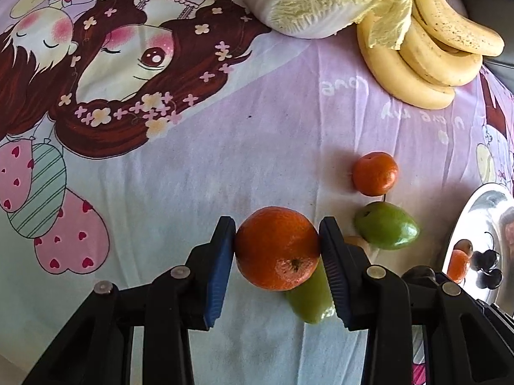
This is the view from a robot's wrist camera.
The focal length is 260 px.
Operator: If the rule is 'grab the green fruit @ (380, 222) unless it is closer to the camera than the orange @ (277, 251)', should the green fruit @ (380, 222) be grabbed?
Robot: yes
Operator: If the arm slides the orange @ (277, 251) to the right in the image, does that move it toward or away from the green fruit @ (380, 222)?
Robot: toward
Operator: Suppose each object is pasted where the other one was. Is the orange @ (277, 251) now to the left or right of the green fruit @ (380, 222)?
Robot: right
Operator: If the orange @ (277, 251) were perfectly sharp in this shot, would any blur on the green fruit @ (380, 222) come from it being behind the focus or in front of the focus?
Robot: behind the focus
